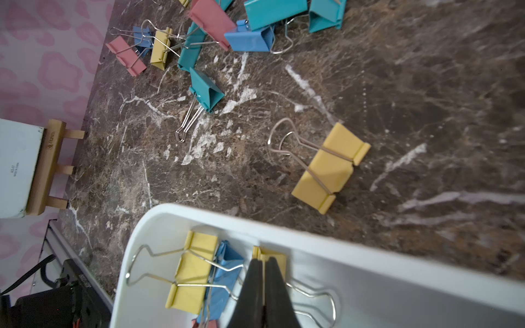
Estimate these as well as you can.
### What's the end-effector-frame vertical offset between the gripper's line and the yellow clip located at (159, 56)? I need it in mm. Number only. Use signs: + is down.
-100

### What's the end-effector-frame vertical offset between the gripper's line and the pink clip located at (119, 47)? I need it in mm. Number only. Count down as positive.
-114

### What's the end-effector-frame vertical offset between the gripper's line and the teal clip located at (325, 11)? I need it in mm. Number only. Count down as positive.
-122

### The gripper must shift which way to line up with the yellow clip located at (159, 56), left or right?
left

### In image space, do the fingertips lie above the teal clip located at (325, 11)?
no

